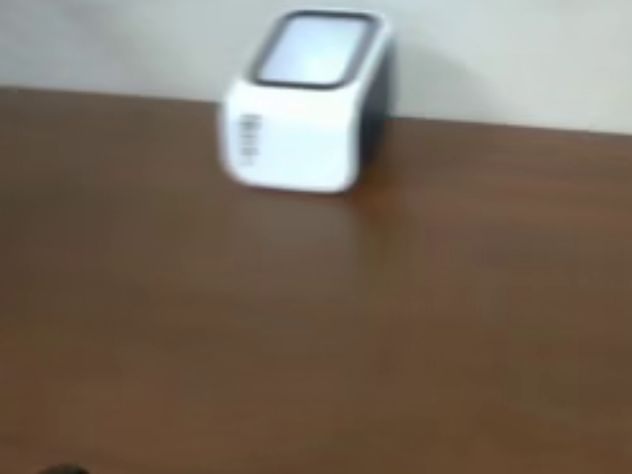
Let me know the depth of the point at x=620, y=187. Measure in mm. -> 535 millimetres
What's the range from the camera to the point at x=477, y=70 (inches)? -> 24.6 inches
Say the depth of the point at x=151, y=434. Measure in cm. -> 38.3 centimetres
